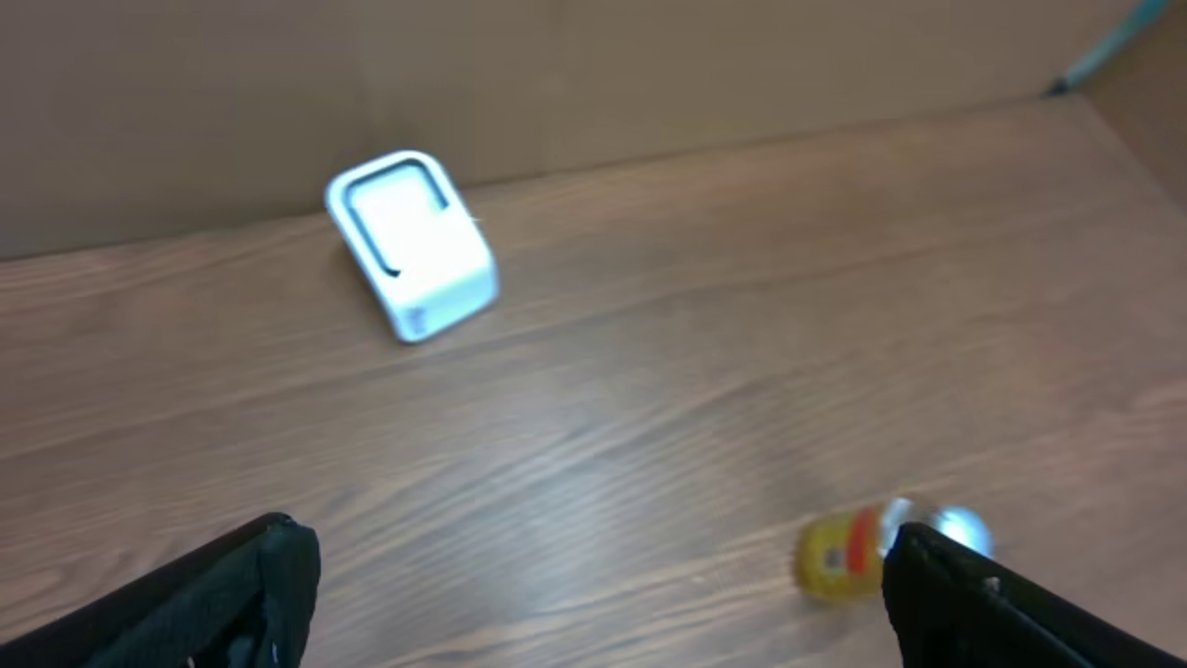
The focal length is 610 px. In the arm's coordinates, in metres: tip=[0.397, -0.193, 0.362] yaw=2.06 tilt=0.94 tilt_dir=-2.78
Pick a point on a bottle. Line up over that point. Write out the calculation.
Bottle: pixel (846, 539)
Spot straight below the gripper: (504, 621)
Offset right in the image ≈ 0.221 m
Offset up in the image ≈ 0.050 m
Image right, in the arm's axes = (cos(yaw), sin(yaw)) = (cos(2.06), sin(2.06)) = (-0.470, 0.883)
Image up, in the arm's axes = (-sin(yaw), cos(yaw)) = (-0.883, -0.470)
Move = offset right × image right + offset up × image up = 0.221 × (-0.470, 0.883) + 0.050 × (-0.883, -0.470) = (-0.148, 0.172) m
Goal = tip + move = (0.397, -0.193) + (-0.148, 0.172) = (0.249, -0.021) m
Distance to move = √((-0.148)² + 0.172²) = 0.227 m
Lined up to begin with (within 0.02 m)? 0.227 ≥ 0.02, so no
